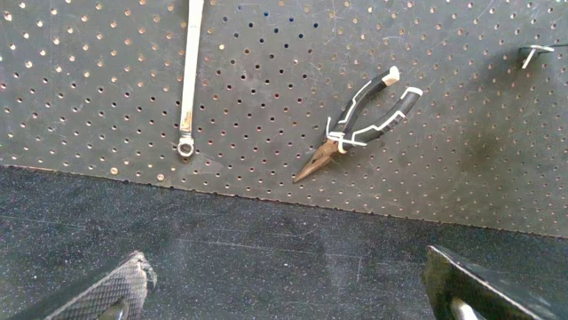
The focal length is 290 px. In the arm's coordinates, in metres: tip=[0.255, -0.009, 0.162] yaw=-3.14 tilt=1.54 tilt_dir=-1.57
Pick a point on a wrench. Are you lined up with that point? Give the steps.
Wrench: pixel (189, 80)
Going straight down, the gripper lands: below the picture
Gap right in the picture: about -0.106 m
Gap up in the picture: about 0.222 m
Picture right, in the arm's axes = (cos(yaw), sin(yaw)) = (cos(-3.14), sin(-3.14)) = (-1.000, -0.002)
Picture up, in the arm's axes = (-sin(yaw), cos(yaw)) = (0.002, -1.000)
Move = gap right * picture right + gap up * picture up = -0.106 * (-1.000, -0.002) + 0.222 * (0.002, -1.000) = (0.106, -0.222) m
New position = tip + move = (0.255, -0.009) + (0.106, -0.222) = (0.361, -0.231) m
Length of the move = sqrt(0.106^2 + (-0.222)^2) = 0.246 m
Lined up (within 0.02 m)? 0.246 >= 0.02, so no
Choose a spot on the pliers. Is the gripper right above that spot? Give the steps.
Pliers: pixel (336, 138)
Going straight down, the gripper lands: below the picture
Gap right in the picture: about 0.060 m
Gap up in the picture: about 0.229 m
Picture right, in the arm's axes = (cos(yaw), sin(yaw)) = (cos(-3.14), sin(-3.14)) = (-1.000, -0.002)
Picture up, in the arm's axes = (-sin(yaw), cos(yaw)) = (0.002, -1.000)
Move = gap right * picture right + gap up * picture up = 0.060 * (-1.000, -0.002) + 0.229 * (0.002, -1.000) = (-0.060, -0.229) m
New position = tip + move = (0.255, -0.009) + (-0.060, -0.229) = (0.195, -0.238) m
Length of the move = sqrt((-0.060)^2 + (-0.229)^2) = 0.237 m
Lined up (within 0.02 m)? 0.237 >= 0.02, so no
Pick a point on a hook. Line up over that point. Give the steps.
Hook: pixel (536, 48)
Going straight down, the gripper lands: below the picture
Gap right in the picture: about 0.246 m
Gap up in the picture: about 0.282 m
Picture right, in the arm's axes = (cos(yaw), sin(yaw)) = (cos(-3.14), sin(-3.14)) = (-1.000, -0.002)
Picture up, in the arm's axes = (-sin(yaw), cos(yaw)) = (0.002, -1.000)
Move = gap right * picture right + gap up * picture up = 0.246 * (-1.000, -0.002) + 0.282 * (0.002, -1.000) = (-0.245, -0.282) m
New position = tip + move = (0.255, -0.009) + (-0.245, -0.282) = (0.010, -0.291) m
Length of the move = sqrt((-0.245)^2 + (-0.282)^2) = 0.374 m
Lined up before the move (within 0.02 m)? 0.374 >= 0.02, so no
